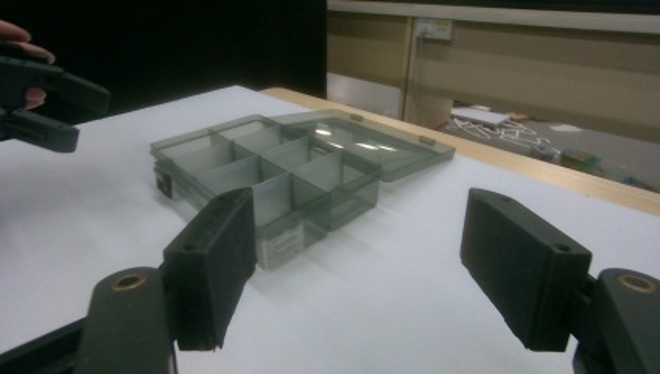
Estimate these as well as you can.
How far does the camera sit from pixel (x=351, y=142)? A rough figure will do.
0.4 meters
Distance of pixel (x=473, y=94) from the lens? A rough figure will do.
1.6 meters
I'm trying to tell which is farther from the camera, pixel (x=290, y=150) or pixel (x=618, y=158).
pixel (x=618, y=158)
What is the distance between the camera and pixel (x=341, y=72)? A rough figure will do.
2.0 meters
Pixel (x=442, y=123) — depth? A rough figure will do.
2.2 meters
If I drew a straight line from pixel (x=341, y=72) to pixel (x=351, y=142), how long would it be? A rough figure will do.
1.7 meters
